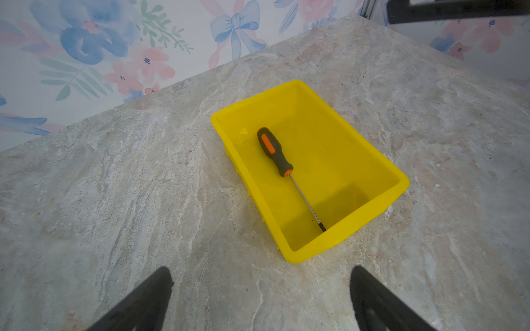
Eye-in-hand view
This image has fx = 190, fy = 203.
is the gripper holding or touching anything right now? no, the gripper isn't holding or touching anything.
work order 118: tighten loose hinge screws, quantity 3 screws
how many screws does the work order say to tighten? 3 screws
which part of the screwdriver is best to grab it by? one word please handle
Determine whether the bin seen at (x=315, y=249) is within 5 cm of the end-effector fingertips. No.
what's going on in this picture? a yellow bin with a screwdriver in it sits on a grey stone-look surface, with flowery pastel wallpaper behind and dark gripper fingers at the edge.
